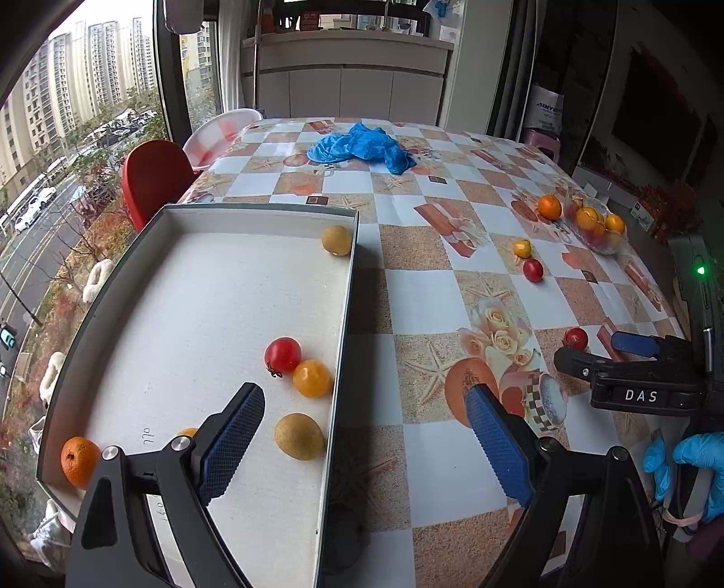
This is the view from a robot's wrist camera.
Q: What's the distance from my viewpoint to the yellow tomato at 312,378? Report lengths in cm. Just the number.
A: 15.3
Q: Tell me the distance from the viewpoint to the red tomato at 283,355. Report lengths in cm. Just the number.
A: 15.8
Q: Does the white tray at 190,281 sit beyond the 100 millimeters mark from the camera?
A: Yep
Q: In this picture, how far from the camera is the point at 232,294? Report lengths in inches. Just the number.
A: 8.1
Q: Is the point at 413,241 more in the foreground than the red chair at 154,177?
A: Yep
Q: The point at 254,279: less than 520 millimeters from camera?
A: Yep
